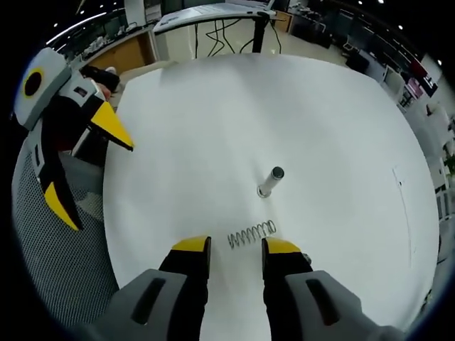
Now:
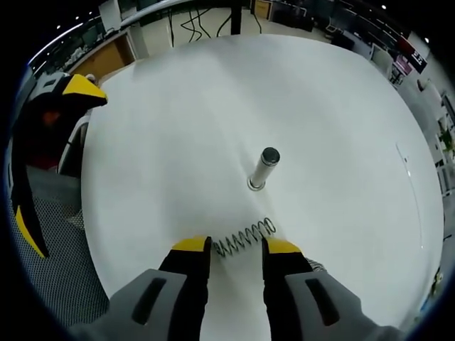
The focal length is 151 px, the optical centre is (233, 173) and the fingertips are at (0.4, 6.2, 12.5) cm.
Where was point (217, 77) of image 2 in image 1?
[237, 96]
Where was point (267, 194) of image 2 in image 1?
[272, 202]
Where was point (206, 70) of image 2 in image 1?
[227, 87]
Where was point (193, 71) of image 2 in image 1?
[216, 87]
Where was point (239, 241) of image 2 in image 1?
[244, 237]
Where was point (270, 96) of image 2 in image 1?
[282, 118]
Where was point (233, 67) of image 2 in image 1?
[252, 85]
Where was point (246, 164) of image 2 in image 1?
[256, 175]
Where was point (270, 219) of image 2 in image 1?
[273, 221]
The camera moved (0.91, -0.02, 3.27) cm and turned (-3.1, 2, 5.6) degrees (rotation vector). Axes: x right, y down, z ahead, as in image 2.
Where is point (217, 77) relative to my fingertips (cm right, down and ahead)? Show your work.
In image 1: (237, 96)
Lens distortion: too large to triangulate
Depth by eye: about 19.8 cm
Right of the camera: about -2.4 cm
Down from the camera: about -14.8 cm
Offset = (right, down, depth) - fingertips = (-2.4, -14.8, 19.8) - (0.4, 6.2, 12.5) = (-2.8, -21.0, 7.3) cm
Would the fingertips close on that exact spot? no
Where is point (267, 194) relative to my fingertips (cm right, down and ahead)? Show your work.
In image 1: (272, 202)
Lens distortion: small
Without the rotation = (272, 202) rotated by (3.1, -2, -5.6) degrees = (268, 190)
Disparity in y = 190 - 194 = -4 px, too small to triangulate
Depth by eye: about 14.0 cm
Right of the camera: about 3.3 cm
Down from the camera: about 2.0 cm
Offset = (right, down, depth) - fingertips = (3.3, 2.0, 14.0) - (0.4, 6.2, 12.5) = (2.9, -4.2, 1.5) cm
Would the fingertips close on that exact spot? no
